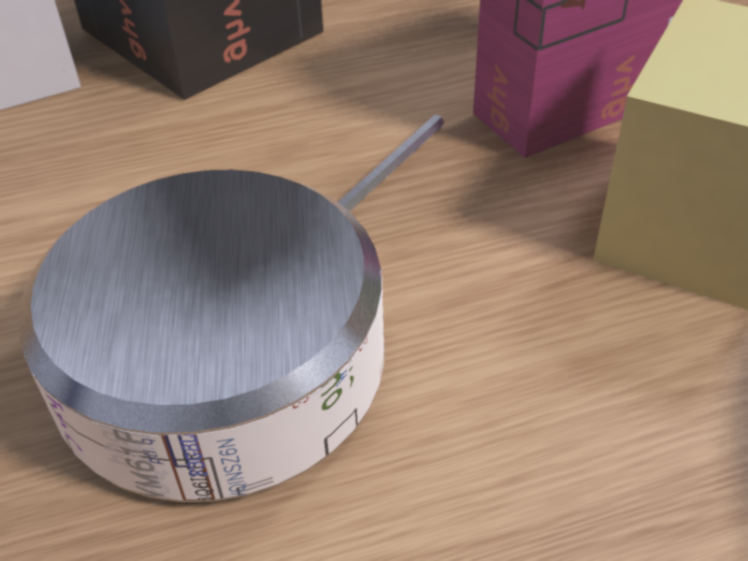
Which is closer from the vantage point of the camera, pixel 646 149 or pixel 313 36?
pixel 646 149

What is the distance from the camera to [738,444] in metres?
0.210

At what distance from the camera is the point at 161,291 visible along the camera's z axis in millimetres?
202

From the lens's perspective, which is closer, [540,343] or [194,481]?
[194,481]

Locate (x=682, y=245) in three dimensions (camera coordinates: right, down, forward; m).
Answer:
(0.083, -0.009, 0.237)

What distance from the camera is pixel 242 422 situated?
0.592 ft

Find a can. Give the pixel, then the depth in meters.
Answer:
[207,333], 0.192 meters

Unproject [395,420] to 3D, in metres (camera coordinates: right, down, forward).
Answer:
(0.005, 0.034, 0.217)

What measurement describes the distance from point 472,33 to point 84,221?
0.187 metres

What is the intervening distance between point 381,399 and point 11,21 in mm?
188

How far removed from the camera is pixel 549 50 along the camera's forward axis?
26.2 centimetres

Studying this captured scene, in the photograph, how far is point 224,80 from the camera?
0.327 metres

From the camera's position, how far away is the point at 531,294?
0.808ft

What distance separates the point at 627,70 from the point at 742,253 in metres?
0.086

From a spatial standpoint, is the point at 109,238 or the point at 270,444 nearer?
the point at 270,444

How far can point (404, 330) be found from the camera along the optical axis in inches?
9.37

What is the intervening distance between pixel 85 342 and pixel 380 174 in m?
0.119

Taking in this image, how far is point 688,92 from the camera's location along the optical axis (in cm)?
21.6
